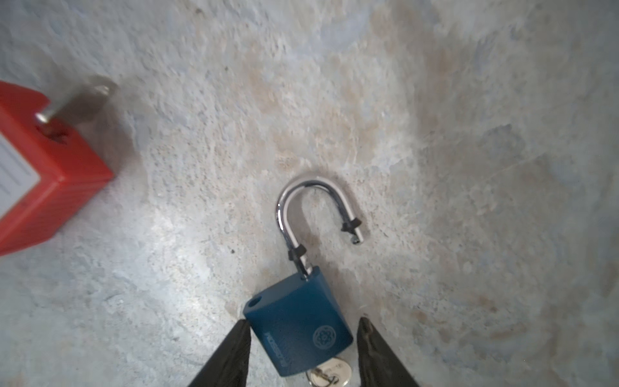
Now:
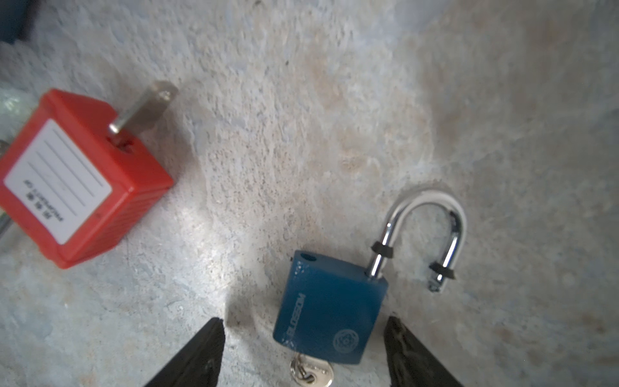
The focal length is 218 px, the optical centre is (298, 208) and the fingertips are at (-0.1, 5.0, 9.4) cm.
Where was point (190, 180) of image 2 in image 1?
[131, 173]
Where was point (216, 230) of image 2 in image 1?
[157, 223]
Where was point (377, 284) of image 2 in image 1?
[313, 277]
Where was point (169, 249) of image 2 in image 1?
[109, 242]
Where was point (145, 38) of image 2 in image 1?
[85, 33]
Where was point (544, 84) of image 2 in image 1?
[442, 103]
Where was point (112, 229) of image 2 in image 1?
[41, 219]
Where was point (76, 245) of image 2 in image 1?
[1, 235]
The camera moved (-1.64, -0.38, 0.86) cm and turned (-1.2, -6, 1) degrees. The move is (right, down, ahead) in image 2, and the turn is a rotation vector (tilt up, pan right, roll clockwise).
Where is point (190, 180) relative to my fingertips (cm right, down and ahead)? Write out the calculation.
In image 1: (131, 173)
Lens distortion: small
Without the rotation = (131, 173) rotated by (1.2, 6, -1) degrees = (164, 173)
Parallax in x = 164 - 190 = -26 px
Pixels from centre = 164 - 298 = -134 px
Depth = (focal length * move right - pixels from centre * move ahead) / parallax = (218 * (-1.64) - (-134) * 0.86) / (-26) = (-357.52 - (-115.24)) / (-26) = -242.28 / (-26) = 9.3 cm
Right of the camera = (x - centre x) * depth / focal length = (190 - 298) * 9.3 / 218 = -4.6 cm
Down from the camera = (y - centre y) * depth / focal length = (180 - 208) * 9.3 / 218 = -1.2 cm
From the fingertips = (right, down, depth) - fingertips = (-4.6, -1.2, 9.3) - (-0.1, 5.0, 9.4) = (-4.5, -6.2, -0.1) cm
Would closing now pinch that exact spot? no
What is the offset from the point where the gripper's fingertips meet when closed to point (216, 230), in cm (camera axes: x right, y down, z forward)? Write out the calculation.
In image 1: (157, 223)
Lens distortion: small
Without the rotation = (157, 223) rotated by (1.2, 6, -1) degrees = (188, 220)
Parallax in x = 188 - 216 = -28 px
Pixels from centre = 188 - 298 = -110 px
Depth = (focal length * move right - pixels from centre * move ahead) / parallax = (218 * (-1.64) - (-110) * 0.86) / (-28) = (-357.52 - (-94.6)) / (-28) = -262.92 / (-28) = 9.4 cm
Right of the camera = (x - centre x) * depth / focal length = (216 - 298) * 9.4 / 218 = -3.5 cm
Down from the camera = (y - centre y) * depth / focal length = (230 - 208) * 9.4 / 218 = 0.9 cm
From the fingertips = (right, down, depth) - fingertips = (-3.5, 0.9, 9.4) - (-0.1, 5.0, 9.4) = (-3.4, -4.1, 0.0) cm
Would closing now pinch that exact spot? no
